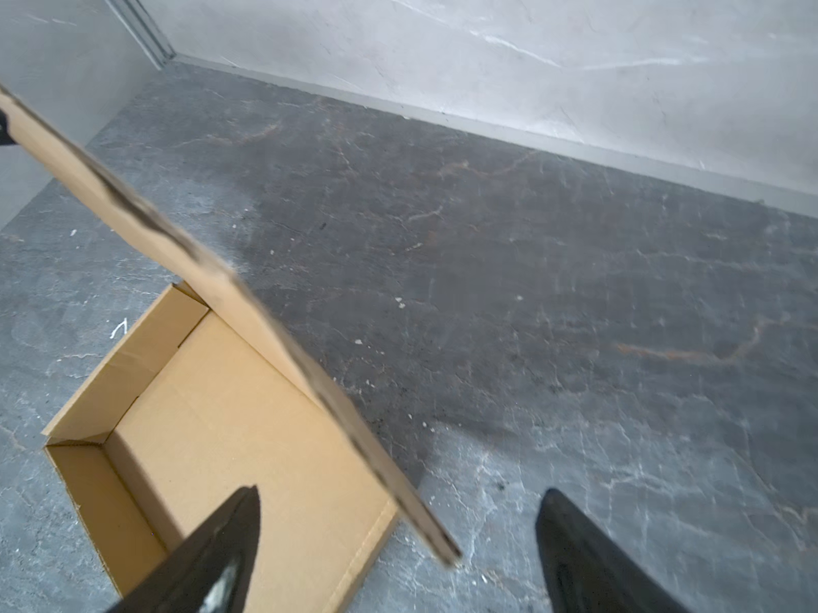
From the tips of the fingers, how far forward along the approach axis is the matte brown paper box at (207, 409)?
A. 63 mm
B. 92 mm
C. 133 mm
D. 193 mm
D
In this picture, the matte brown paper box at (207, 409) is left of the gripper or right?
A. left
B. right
A
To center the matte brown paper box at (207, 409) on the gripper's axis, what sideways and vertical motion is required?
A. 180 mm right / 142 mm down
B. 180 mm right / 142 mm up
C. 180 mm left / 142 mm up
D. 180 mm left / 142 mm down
D
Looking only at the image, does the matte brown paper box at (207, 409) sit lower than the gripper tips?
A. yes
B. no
B
